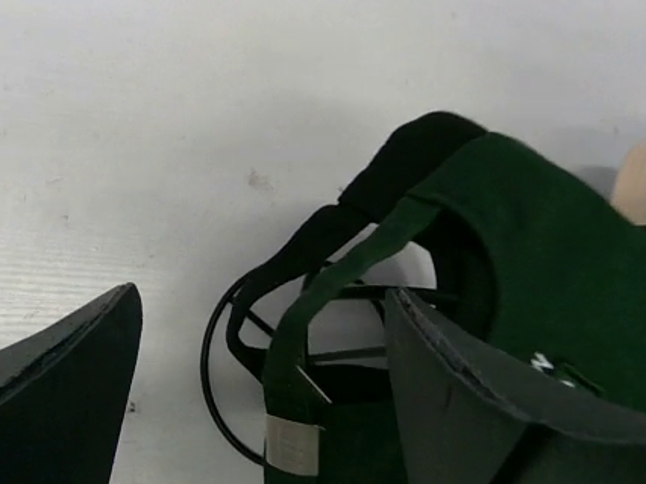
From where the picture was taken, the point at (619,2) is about 24.1 inches away.
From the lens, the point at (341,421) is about 7.8 inches away.
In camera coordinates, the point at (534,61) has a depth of 21.6 inches.
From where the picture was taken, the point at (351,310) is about 17.0 inches away.
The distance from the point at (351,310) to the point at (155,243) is 5.7 inches.
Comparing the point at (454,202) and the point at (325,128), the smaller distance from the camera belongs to the point at (454,202).
